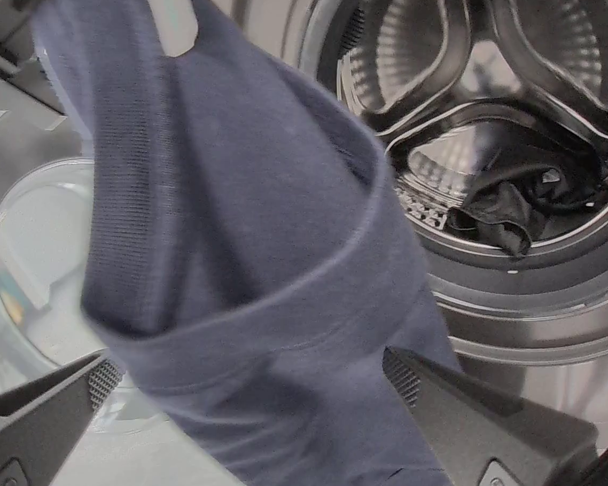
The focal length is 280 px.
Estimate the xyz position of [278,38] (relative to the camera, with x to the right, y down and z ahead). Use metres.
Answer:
(-0.015, -0.173, 0.198)

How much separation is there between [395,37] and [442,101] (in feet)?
0.42

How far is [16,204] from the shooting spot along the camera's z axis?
0.19 m

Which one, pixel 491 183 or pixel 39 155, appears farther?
pixel 491 183

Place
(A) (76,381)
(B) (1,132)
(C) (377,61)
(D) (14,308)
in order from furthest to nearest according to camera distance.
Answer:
(C) (377,61)
(D) (14,308)
(B) (1,132)
(A) (76,381)

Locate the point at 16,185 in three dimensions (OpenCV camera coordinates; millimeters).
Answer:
(-293, -52, 186)

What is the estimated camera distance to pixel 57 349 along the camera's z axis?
0.826 feet

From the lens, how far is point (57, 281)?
0.22m

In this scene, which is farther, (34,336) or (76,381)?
(34,336)

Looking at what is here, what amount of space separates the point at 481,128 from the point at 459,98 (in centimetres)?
6.1

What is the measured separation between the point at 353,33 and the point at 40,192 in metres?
0.34

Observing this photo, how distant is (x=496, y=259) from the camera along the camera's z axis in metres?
0.27

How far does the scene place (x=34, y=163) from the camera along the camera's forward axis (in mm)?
187

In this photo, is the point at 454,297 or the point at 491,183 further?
the point at 491,183

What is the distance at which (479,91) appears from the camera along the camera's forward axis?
35.7 centimetres

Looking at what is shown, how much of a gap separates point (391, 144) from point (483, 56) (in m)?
0.22

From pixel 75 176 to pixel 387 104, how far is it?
0.49m

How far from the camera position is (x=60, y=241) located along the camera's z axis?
212mm

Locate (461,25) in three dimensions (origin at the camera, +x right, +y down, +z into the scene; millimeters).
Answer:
(242, -296, 306)

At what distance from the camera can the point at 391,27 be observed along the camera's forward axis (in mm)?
370

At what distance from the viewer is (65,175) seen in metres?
0.20

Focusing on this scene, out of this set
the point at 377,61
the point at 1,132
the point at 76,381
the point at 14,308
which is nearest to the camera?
the point at 76,381

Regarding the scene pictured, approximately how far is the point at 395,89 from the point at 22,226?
1.880ft
